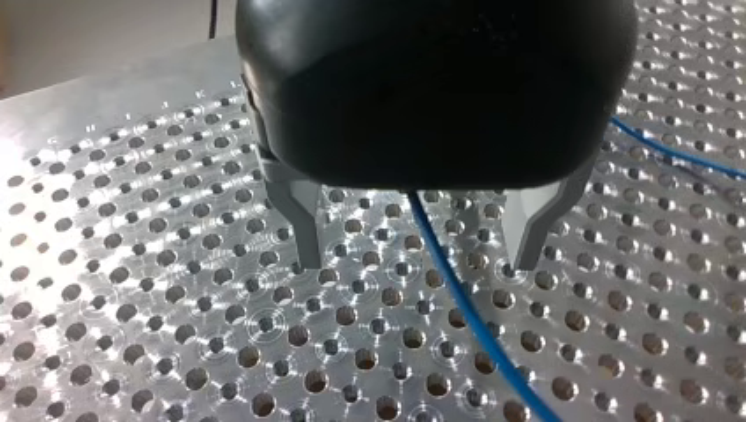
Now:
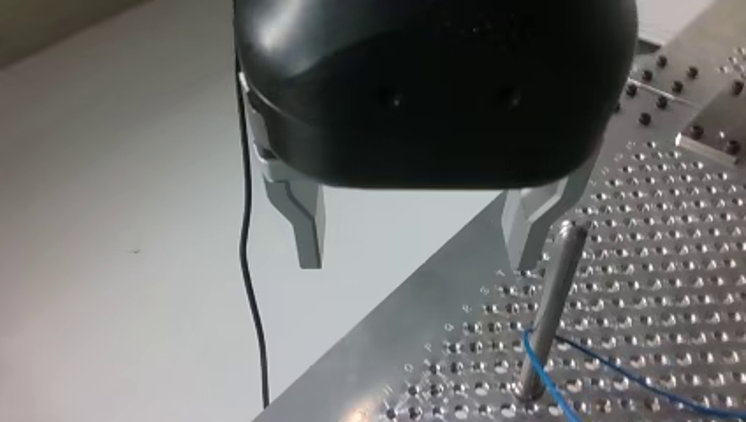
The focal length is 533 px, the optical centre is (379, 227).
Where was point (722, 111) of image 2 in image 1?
out of view
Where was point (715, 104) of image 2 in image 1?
out of view
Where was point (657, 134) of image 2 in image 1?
out of view
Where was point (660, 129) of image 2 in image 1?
out of view
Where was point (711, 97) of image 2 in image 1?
out of view
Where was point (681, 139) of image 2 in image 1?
out of view
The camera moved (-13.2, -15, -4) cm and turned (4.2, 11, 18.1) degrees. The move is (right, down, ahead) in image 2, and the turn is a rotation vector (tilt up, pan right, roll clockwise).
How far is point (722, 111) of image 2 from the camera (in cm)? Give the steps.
Same point in image 1: out of view, so can't triangulate
Depth by eye ≈ 47.0 cm
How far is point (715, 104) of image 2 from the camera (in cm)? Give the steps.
Same point in image 1: out of view, so can't triangulate
Depth by eye ≈ 47.6 cm
